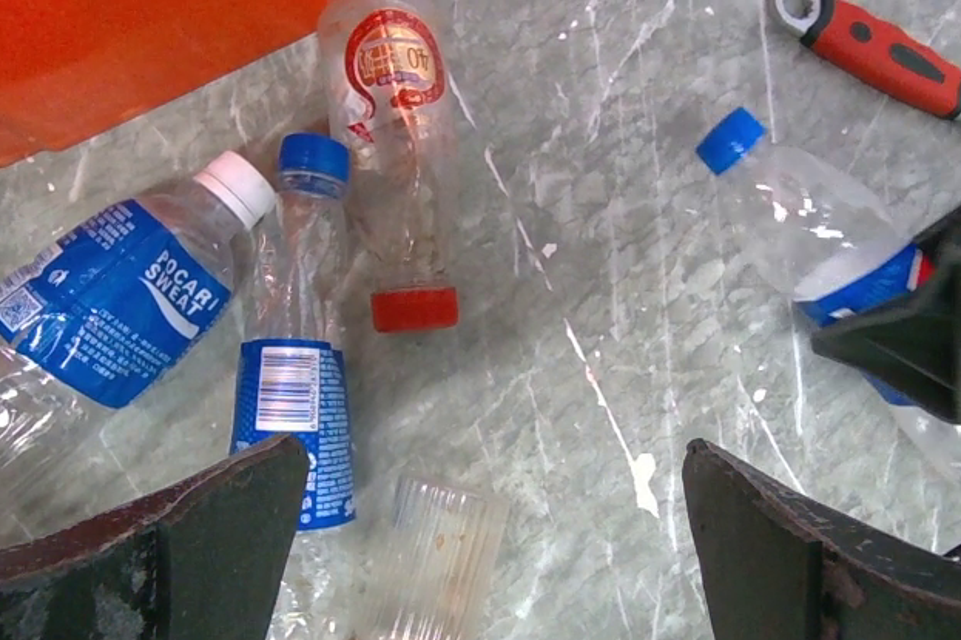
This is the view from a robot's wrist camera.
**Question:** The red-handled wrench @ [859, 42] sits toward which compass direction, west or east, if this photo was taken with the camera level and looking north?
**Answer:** east

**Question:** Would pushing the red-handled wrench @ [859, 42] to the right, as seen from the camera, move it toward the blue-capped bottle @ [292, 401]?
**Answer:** no

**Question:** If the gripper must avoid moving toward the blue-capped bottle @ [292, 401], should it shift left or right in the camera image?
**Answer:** right

